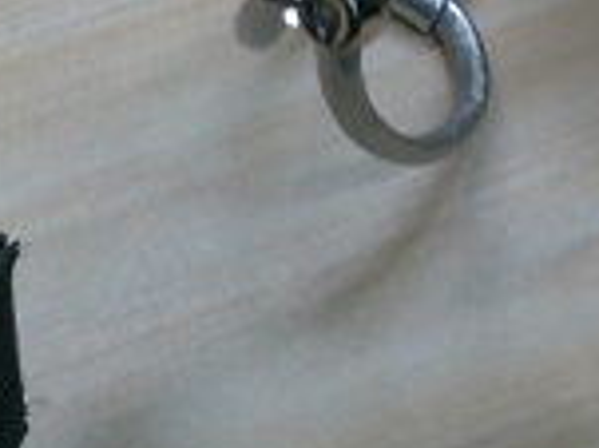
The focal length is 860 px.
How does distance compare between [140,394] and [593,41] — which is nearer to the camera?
[140,394]

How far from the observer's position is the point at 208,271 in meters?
0.124

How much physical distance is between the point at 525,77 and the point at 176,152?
0.057m

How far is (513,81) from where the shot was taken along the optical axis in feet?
0.452

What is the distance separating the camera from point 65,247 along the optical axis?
126mm

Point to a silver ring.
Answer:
[402, 85]

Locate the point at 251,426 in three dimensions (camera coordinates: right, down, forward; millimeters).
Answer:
(-6, 27, 115)

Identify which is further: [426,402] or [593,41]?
[593,41]

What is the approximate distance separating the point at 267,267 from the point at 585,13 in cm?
6.9

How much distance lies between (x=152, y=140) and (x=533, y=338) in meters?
0.064

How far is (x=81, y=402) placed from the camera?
0.116 meters

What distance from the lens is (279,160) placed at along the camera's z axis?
0.433 feet

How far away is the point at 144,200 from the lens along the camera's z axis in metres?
0.129

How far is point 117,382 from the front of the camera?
118 mm

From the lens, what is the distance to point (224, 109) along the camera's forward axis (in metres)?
0.136

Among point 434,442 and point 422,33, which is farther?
point 422,33

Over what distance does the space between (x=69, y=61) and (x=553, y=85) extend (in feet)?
0.256

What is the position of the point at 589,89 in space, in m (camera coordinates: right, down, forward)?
(0.046, -0.021, 0.137)
